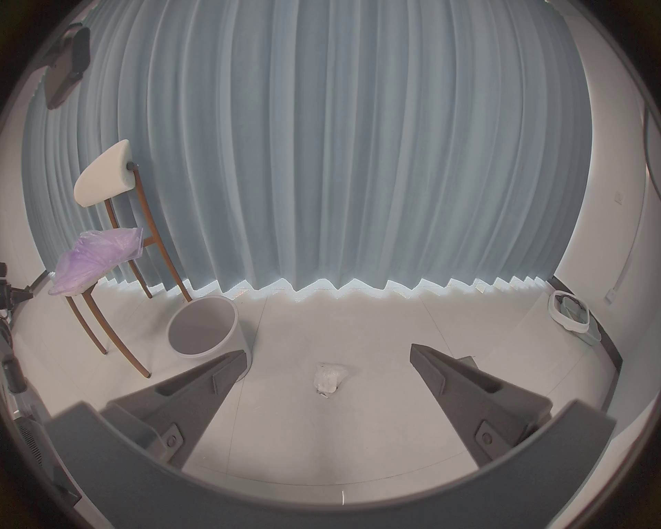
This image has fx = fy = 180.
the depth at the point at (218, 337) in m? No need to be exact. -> ~0.57 m
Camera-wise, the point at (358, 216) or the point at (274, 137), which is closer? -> The point at (274, 137)
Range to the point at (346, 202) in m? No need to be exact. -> ~0.64 m
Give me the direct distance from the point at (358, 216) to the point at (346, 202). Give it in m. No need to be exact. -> ~0.10 m
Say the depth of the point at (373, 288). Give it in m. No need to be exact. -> ~0.93 m
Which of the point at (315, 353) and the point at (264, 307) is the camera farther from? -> The point at (264, 307)
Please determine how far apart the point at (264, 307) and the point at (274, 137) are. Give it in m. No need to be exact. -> ~0.71 m
